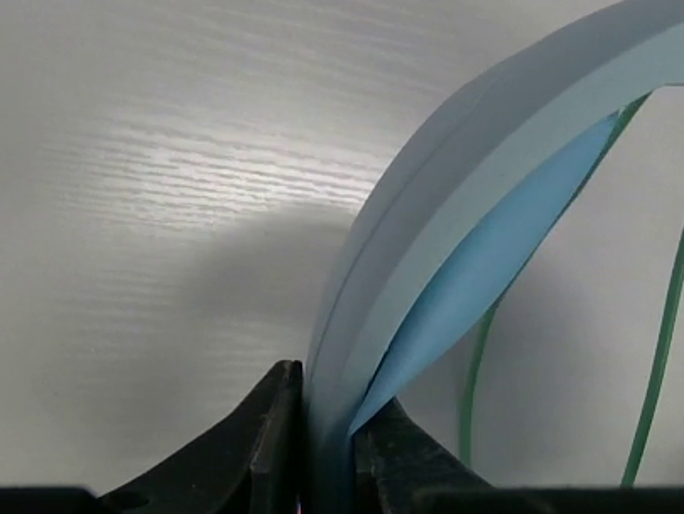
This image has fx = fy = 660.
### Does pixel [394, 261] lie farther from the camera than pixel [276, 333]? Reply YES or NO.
NO.

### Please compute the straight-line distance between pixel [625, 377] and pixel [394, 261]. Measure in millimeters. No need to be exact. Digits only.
216

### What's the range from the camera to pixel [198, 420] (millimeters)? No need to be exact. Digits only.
196

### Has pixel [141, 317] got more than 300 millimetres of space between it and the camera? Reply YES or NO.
NO.

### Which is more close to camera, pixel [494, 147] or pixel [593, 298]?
pixel [494, 147]

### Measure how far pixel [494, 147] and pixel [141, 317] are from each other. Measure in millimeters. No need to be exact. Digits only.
131

